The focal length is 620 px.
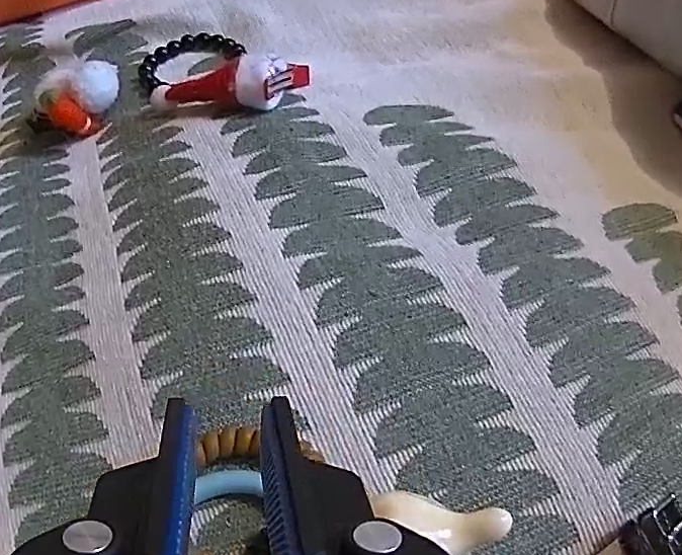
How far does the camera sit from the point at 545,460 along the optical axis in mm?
186

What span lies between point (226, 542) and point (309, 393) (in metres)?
0.05

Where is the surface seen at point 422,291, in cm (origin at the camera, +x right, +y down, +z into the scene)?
(2.9, 0.5, 22.4)

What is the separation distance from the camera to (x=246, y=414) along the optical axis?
0.20 metres

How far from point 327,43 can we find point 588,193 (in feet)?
0.59

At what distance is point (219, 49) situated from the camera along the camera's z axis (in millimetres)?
355

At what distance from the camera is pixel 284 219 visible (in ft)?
0.80

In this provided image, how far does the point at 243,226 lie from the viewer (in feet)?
0.80

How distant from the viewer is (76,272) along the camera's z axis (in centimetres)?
25.0

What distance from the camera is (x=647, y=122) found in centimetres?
30.6

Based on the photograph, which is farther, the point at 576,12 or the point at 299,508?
the point at 576,12

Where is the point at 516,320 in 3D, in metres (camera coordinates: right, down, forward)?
(0.063, 0.015, 0.216)

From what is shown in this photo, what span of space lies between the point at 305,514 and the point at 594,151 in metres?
0.25

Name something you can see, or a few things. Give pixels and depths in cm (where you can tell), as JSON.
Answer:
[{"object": "black bead bracelet", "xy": [184, 57]}, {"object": "cream clip", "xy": [439, 518], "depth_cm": 15.4}, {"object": "brown coil tie", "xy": [226, 446]}]

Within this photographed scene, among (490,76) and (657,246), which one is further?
(490,76)

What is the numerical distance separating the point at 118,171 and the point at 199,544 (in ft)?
0.61

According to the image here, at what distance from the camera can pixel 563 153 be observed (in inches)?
10.96

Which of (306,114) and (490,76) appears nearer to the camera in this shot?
(306,114)
